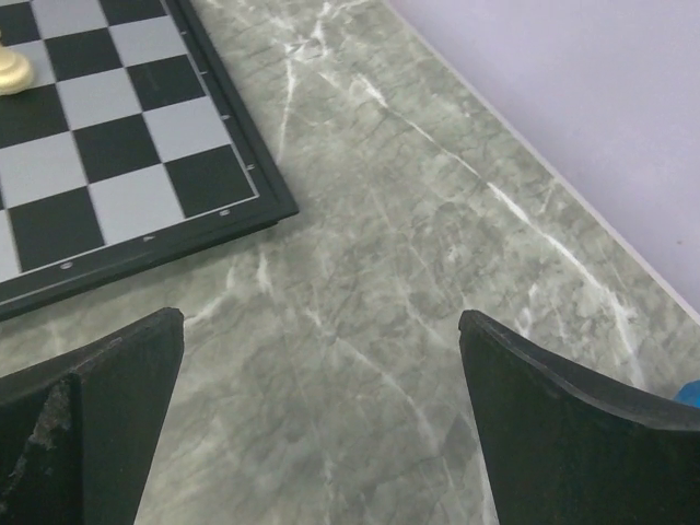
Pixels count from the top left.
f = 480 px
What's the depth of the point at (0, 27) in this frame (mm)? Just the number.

258

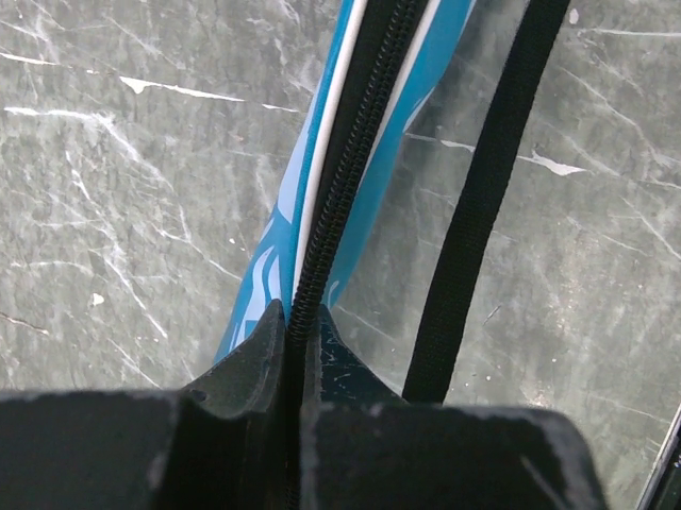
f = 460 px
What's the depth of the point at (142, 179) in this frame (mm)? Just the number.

349

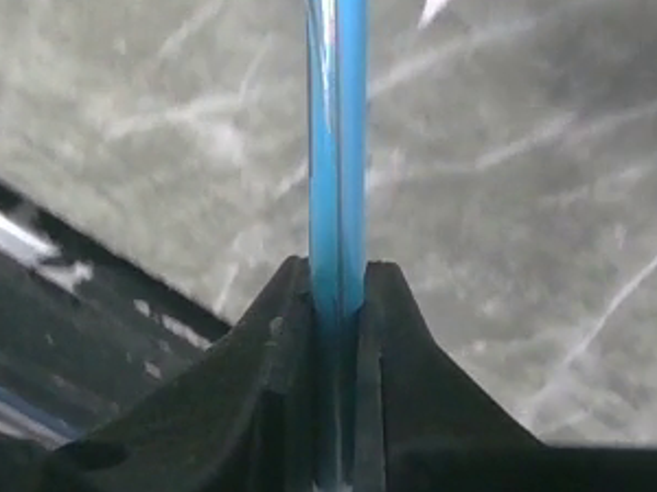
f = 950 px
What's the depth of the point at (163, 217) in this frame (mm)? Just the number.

242

